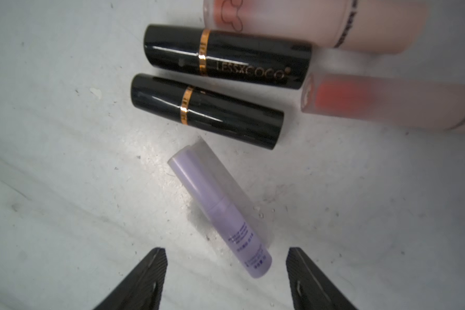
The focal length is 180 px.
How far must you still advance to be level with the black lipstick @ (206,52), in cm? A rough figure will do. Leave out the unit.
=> 3
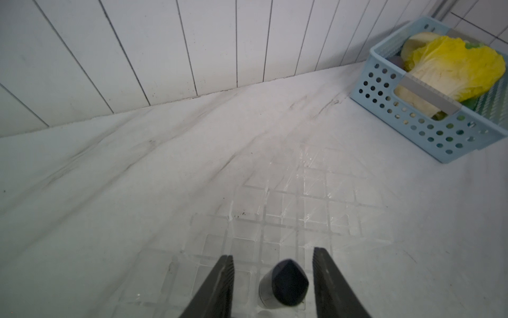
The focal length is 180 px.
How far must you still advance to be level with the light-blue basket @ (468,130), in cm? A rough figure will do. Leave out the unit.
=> 16
